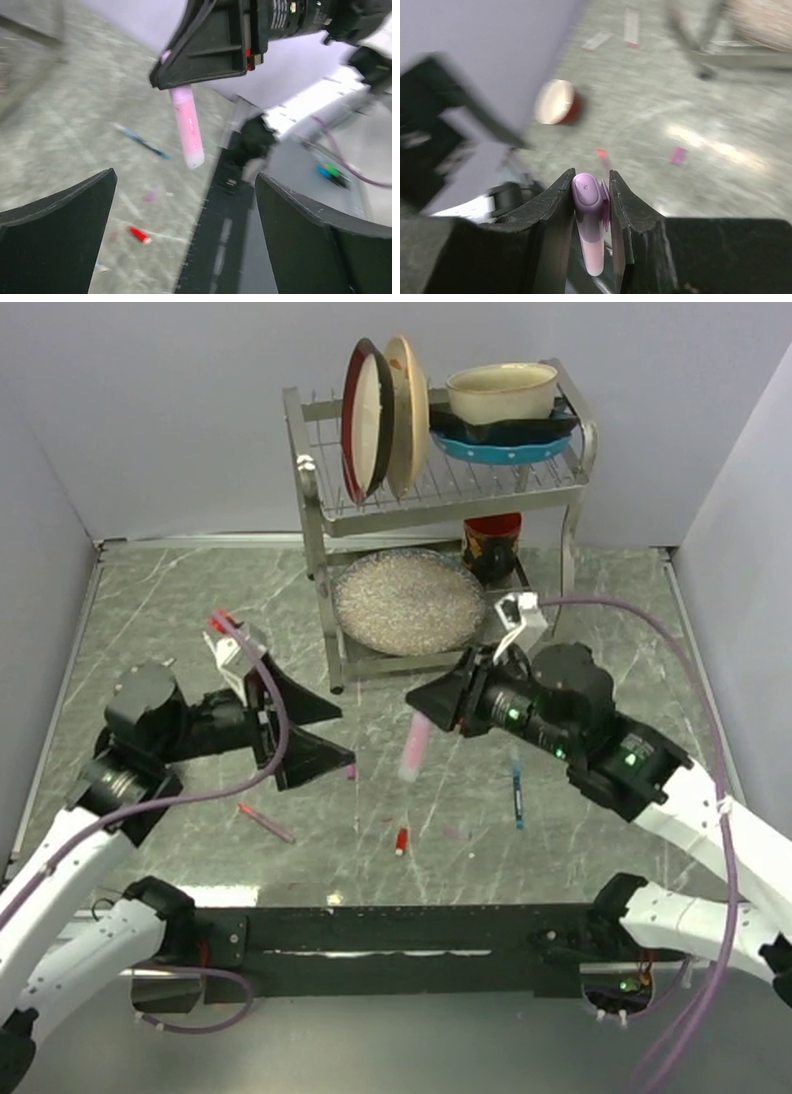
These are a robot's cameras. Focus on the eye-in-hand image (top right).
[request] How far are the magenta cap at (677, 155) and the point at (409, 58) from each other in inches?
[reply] 24.7 inches
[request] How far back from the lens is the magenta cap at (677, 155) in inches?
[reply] 16.6 inches
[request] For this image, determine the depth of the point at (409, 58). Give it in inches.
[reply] 21.5 inches
